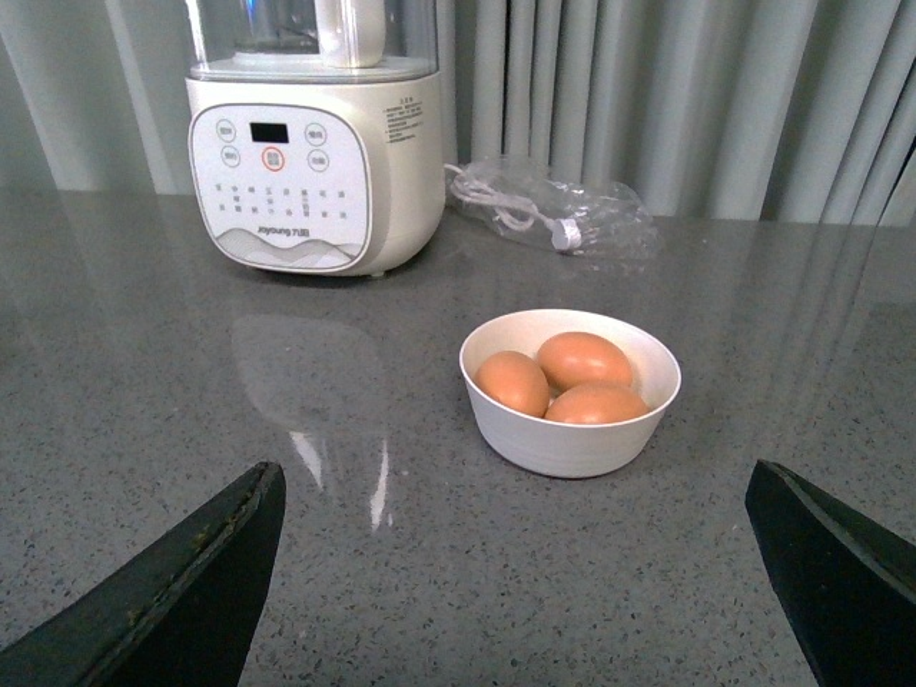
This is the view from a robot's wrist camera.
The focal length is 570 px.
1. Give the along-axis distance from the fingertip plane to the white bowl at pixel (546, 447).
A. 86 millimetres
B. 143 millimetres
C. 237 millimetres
B
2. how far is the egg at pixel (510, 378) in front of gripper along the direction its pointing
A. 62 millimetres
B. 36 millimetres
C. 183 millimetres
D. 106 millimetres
C
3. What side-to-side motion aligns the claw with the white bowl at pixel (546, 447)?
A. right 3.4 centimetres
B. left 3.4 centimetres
A
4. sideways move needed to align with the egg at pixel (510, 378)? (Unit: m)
right 0.019 metres
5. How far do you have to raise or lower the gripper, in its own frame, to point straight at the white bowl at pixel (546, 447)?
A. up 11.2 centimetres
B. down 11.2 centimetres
B
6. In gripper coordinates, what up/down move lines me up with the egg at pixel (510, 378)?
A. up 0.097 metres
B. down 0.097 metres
B
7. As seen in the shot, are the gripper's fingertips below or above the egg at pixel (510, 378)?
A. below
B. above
A
